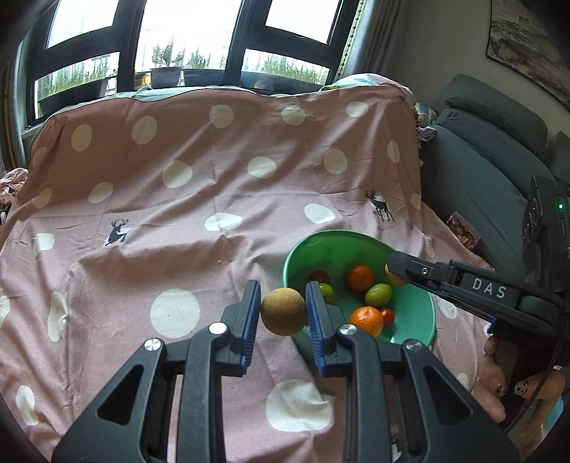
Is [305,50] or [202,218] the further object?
[305,50]

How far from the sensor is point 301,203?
1.537ft

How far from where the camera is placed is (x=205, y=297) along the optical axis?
26.3 cm

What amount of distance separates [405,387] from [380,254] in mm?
283

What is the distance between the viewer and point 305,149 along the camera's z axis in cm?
54.8

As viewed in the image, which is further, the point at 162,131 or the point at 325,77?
the point at 325,77

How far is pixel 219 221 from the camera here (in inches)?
14.69

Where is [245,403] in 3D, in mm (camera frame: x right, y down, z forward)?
(-42, 176, 173)

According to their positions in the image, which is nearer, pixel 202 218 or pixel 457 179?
pixel 202 218

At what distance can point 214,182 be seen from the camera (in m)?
0.425

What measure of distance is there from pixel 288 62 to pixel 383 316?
1393 mm

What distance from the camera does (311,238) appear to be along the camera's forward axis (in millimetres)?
284

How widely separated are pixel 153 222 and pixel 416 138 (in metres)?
0.739

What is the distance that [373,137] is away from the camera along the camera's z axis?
1.755 ft

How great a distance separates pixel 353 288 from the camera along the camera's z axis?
308 millimetres

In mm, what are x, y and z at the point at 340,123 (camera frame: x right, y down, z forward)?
(157, -313, 556)

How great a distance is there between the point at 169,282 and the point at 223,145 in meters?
0.349

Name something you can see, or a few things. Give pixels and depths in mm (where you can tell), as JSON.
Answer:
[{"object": "pink spotted cloth", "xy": [213, 185], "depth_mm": 422}, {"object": "green bowl", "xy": [423, 320], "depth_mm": 227}, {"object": "round brown fruit", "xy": [283, 312], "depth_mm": 107}, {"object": "grey sofa", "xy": [491, 150]}]
